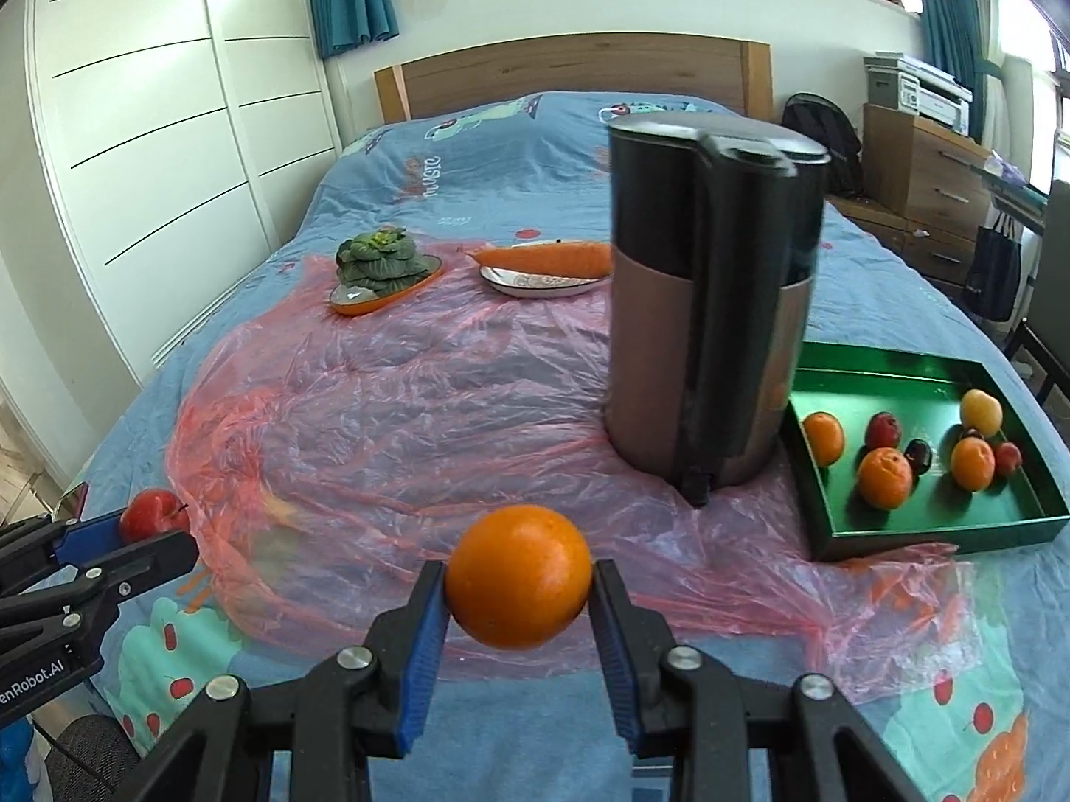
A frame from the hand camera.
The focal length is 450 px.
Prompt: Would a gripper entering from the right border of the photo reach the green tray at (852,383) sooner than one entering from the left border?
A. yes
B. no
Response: A

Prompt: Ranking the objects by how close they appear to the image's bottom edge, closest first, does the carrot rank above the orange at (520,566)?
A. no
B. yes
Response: A

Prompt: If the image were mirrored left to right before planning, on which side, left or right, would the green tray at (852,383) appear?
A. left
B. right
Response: A

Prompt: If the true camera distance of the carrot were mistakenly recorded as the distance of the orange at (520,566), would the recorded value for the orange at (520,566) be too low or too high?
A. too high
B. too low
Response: A

